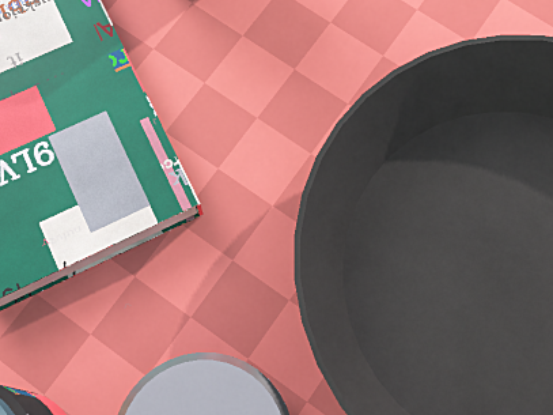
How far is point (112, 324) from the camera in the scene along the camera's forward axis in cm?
44.0

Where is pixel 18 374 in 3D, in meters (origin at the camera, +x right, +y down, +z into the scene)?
(-0.131, 0.084, 0.433)

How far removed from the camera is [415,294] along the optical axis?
17.37 inches

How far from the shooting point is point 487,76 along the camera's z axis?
45.2cm

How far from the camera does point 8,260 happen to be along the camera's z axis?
16.76 inches

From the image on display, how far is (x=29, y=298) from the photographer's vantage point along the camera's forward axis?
1.454ft

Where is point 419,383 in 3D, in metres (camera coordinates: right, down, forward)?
(0.072, 0.088, 0.429)

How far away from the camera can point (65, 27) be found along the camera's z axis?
46.1 cm

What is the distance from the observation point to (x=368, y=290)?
442mm

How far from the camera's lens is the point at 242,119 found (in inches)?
18.55

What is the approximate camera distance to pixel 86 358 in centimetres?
43.5
